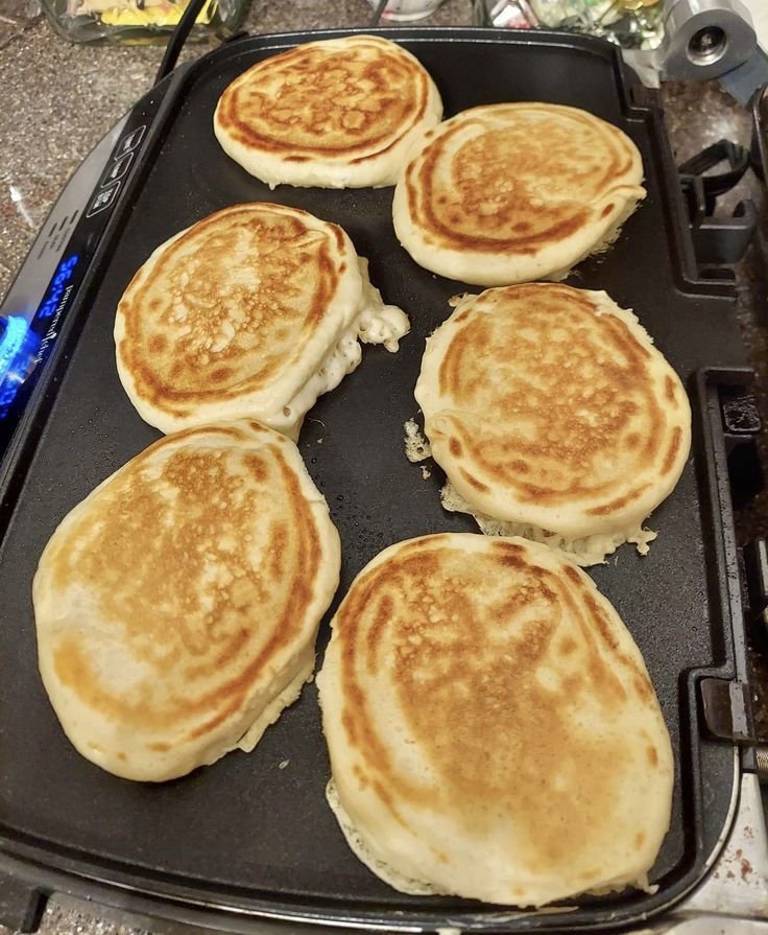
Question: What does the round pancake at (493,724) measure across?
(A) 11 cm
(B) 42 cm
(C) 22 cm
Answer: A

Question: How far into the scene is the round pancake at (493,724), counting from the camera?
(A) 17 cm
(B) 30 cm
Answer: B

